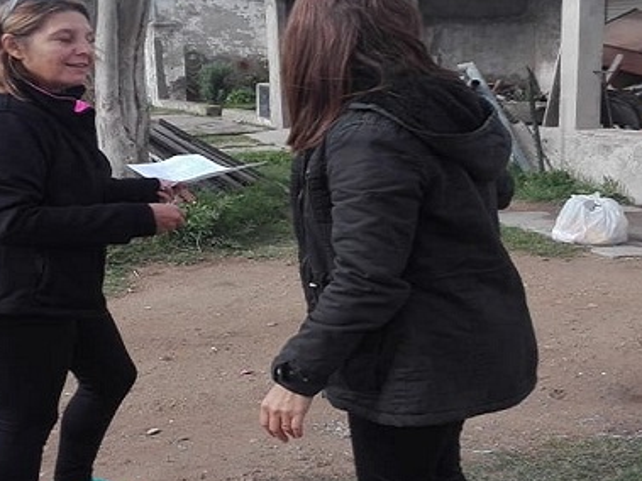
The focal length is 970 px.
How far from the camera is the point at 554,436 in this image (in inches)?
147

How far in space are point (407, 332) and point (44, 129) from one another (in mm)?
1086

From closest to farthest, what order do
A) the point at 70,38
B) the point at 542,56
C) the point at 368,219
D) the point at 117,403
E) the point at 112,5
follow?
the point at 368,219, the point at 70,38, the point at 117,403, the point at 112,5, the point at 542,56

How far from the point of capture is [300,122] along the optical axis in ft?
6.53

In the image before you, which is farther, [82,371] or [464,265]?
[82,371]

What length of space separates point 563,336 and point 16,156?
3453 mm

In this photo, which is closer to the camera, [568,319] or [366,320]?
[366,320]

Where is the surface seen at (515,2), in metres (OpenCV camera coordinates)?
(2.53, -3.11, 12.84)

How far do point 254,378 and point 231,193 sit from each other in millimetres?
3687

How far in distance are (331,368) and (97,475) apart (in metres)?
1.95

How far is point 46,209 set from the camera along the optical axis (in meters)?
2.35

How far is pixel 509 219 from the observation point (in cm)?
830

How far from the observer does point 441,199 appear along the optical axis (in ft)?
6.22

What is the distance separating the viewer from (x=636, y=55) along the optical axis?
9948 mm

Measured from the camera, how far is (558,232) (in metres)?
7.33

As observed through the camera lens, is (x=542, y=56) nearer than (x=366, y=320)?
No

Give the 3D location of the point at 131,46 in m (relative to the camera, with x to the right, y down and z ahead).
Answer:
(-1.43, -1.46, 7.24)

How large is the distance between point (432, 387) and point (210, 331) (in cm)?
352

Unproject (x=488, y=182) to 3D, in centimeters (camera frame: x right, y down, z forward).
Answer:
(34, -12, 203)

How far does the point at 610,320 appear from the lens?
5293 mm

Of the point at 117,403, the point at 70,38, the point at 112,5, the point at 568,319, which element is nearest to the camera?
the point at 70,38

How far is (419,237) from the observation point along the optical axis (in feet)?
6.30

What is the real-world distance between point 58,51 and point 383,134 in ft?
3.45
